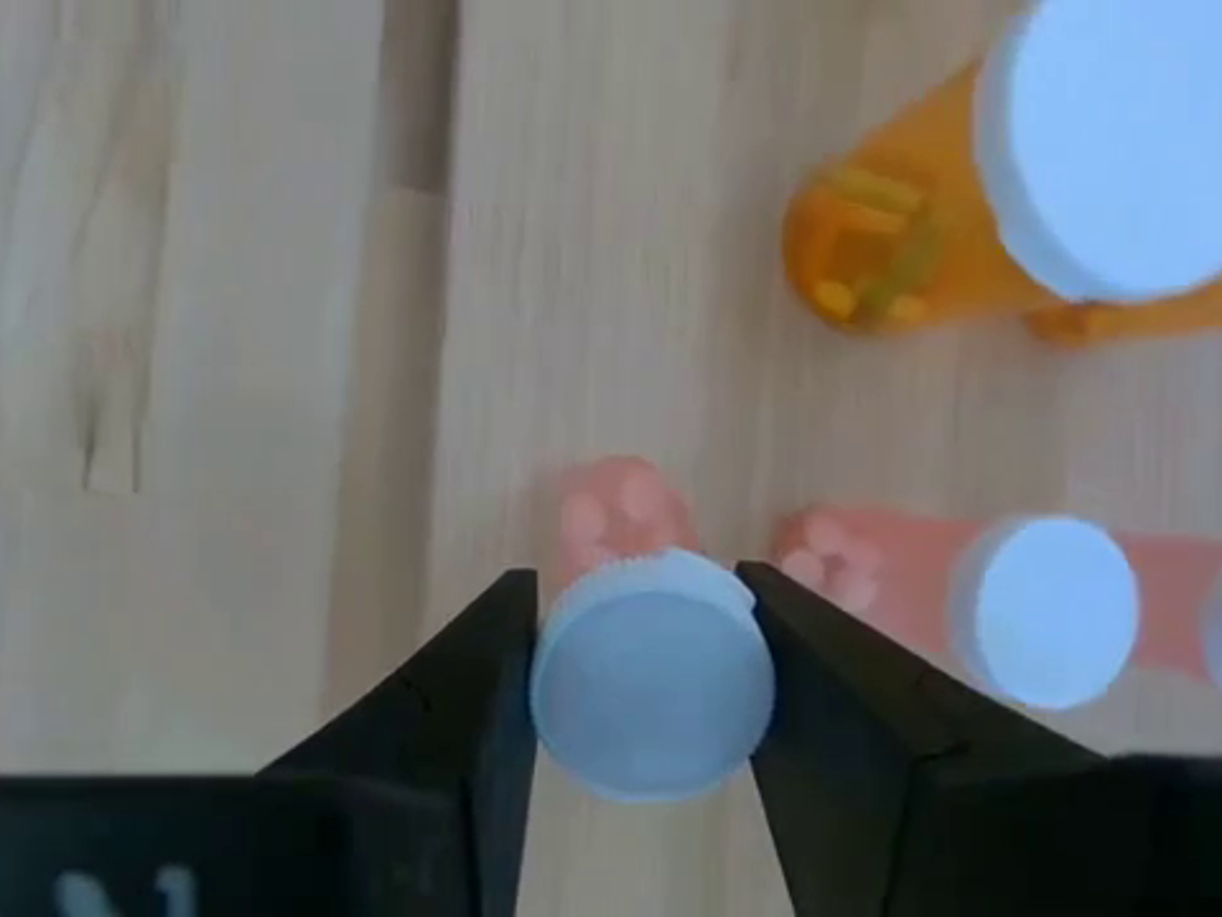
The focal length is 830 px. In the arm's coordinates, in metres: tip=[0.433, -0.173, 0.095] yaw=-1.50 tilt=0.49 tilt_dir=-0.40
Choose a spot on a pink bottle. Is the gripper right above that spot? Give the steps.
Pink bottle: at (632, 635)
Spot straight below the gripper: (628, 602)
Gap right in the image ≈ -0.007 m
Gap up in the image ≈ -0.001 m
Image right, in the arm's axes = (cos(yaw), sin(yaw)) = (cos(-1.50), sin(-1.50)) = (0.071, -0.997)
Image up, in the arm's axes = (-sin(yaw), cos(yaw)) = (0.997, 0.071)
Move = gap right · image right + gap up · image up = -0.007 · (0.071, -0.997) + (-0.001) · (0.997, 0.071) = (-0.001, 0.007) m
Target = tip + move = (0.433, -0.173) + (-0.001, 0.007) = (0.432, -0.166) m
Length of the move = √((-0.001)² + 0.007²) = 0.007 m
Lined up (within 0.02 m)? 0.007 < 0.02, so yes
